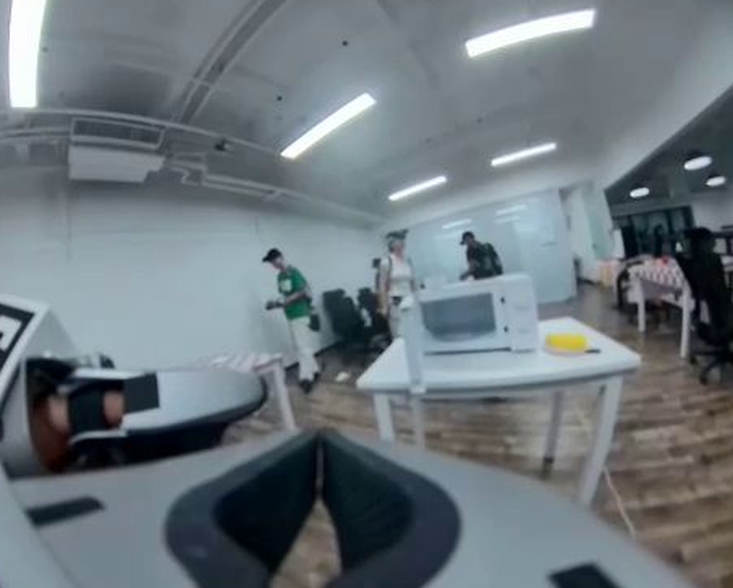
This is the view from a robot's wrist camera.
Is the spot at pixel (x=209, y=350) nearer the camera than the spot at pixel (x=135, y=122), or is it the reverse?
the spot at pixel (x=135, y=122)
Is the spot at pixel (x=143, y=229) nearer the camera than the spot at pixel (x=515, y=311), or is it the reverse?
the spot at pixel (x=515, y=311)
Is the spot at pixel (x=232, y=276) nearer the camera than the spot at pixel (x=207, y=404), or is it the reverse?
the spot at pixel (x=207, y=404)
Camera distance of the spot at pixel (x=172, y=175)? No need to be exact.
~8 ft
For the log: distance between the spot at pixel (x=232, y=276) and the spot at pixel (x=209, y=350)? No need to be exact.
~4 ft
